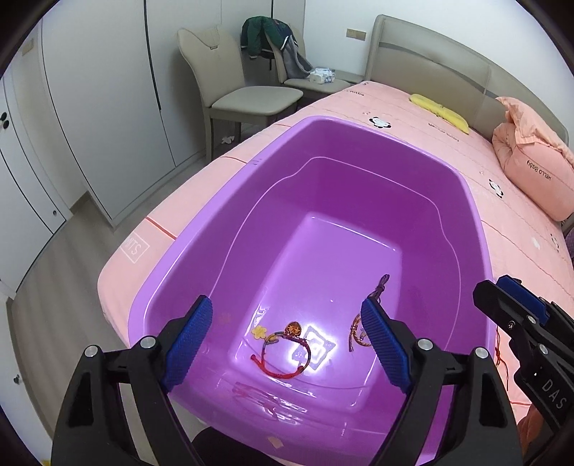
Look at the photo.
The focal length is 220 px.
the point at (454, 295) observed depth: 0.180 m
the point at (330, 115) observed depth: 0.730 m
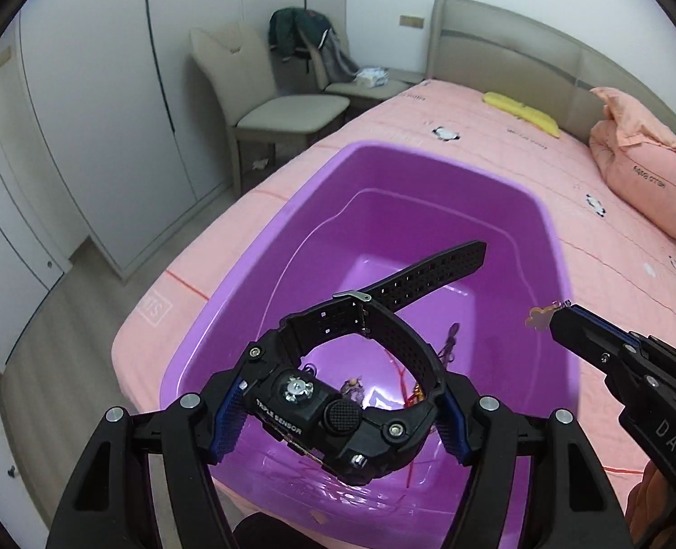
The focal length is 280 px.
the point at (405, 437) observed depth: 0.065 m
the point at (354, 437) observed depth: 0.065 m
